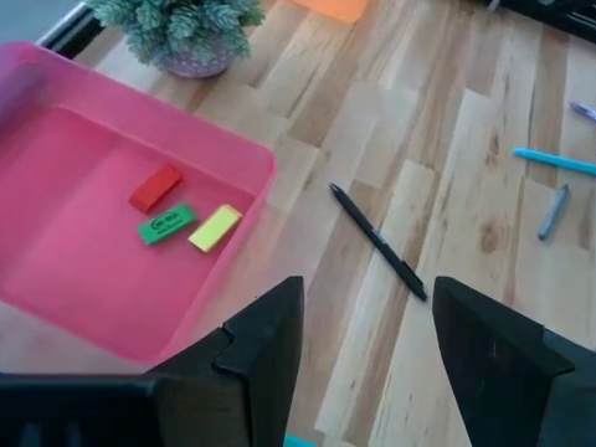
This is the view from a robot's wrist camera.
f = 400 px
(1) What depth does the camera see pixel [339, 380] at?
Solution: roughly 32.5 cm
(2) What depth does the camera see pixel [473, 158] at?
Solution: roughly 44.2 cm
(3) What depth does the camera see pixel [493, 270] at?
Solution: roughly 38.1 cm
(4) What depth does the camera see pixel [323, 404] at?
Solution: roughly 31.6 cm
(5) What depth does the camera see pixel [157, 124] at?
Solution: roughly 37.6 cm
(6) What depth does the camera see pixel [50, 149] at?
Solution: roughly 39.4 cm
